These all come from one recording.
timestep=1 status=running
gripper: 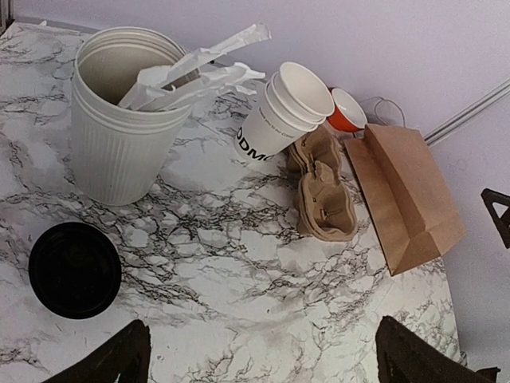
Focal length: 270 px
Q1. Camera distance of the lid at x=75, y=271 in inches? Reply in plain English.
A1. It's 8.2in away.

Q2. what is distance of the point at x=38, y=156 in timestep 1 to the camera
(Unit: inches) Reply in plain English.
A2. Estimated at 9.2in.

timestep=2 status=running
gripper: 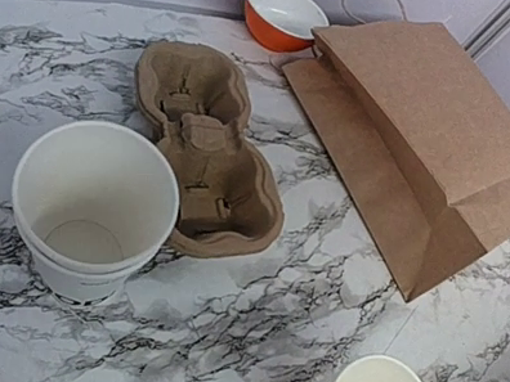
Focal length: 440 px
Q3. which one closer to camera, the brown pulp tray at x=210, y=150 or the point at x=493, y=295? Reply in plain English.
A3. Going with the brown pulp tray at x=210, y=150.

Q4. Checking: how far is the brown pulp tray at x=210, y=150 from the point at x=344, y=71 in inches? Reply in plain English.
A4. Roughly 7.4in.

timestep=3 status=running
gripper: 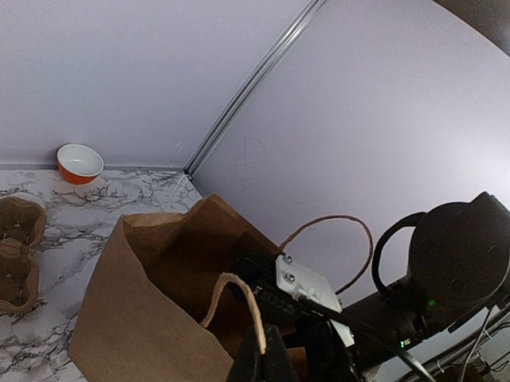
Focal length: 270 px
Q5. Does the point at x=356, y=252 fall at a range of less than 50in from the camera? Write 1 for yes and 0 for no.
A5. 1

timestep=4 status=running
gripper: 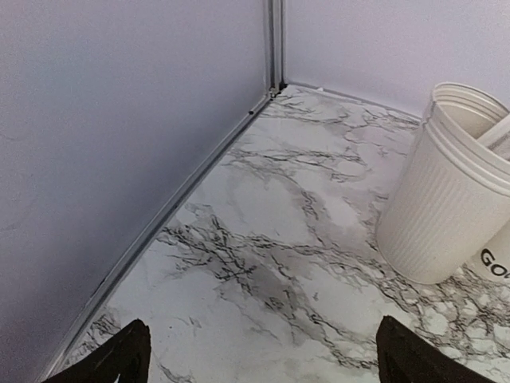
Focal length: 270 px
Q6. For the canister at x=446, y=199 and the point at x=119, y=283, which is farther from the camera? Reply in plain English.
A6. The point at x=119, y=283 is further.

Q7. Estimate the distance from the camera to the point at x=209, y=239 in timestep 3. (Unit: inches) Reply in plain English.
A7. Its depth is about 10.9in.

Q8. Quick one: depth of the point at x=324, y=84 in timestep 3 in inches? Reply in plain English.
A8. The camera is 28.1in from the point at x=324, y=84 in timestep 3.

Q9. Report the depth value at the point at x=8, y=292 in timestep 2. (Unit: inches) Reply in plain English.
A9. 10.9in from the camera.

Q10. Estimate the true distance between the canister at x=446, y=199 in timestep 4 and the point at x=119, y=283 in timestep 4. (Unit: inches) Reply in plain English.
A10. Approximately 11.6in.

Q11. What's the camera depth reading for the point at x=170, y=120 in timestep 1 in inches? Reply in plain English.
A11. Somewhere near 7.2in.

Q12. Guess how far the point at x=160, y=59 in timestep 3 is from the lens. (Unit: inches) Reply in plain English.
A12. It's 21.7in away.

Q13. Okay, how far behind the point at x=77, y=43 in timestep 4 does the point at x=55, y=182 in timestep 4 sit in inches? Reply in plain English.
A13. Just about 1.0in.

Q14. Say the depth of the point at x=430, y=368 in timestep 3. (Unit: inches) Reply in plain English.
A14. That's 21.8in.

